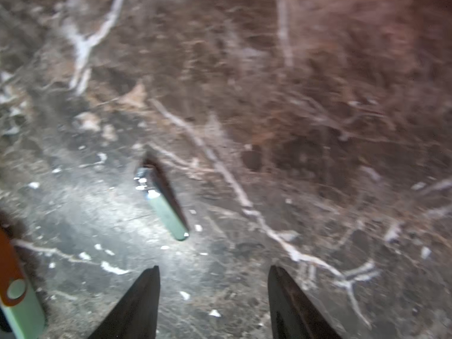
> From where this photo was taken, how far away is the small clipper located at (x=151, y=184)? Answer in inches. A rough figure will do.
About 5 in.
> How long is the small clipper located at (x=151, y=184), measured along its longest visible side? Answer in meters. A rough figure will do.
close to 0.06 m
